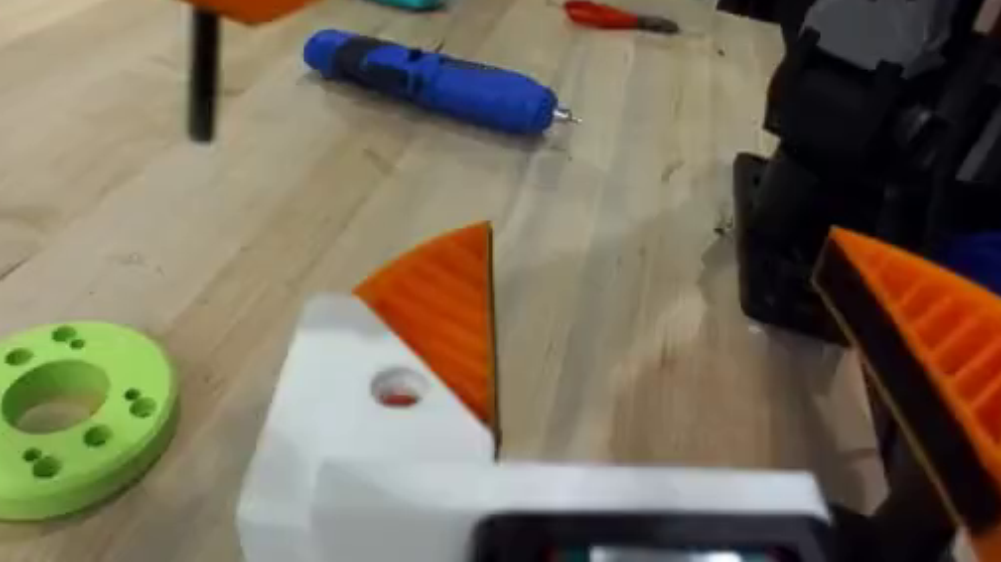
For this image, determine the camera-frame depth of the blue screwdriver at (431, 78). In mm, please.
approx. 558 millimetres
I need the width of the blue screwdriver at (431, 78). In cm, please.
approx. 4.7 centimetres
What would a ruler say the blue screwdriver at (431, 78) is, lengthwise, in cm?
approx. 22.3 centimetres
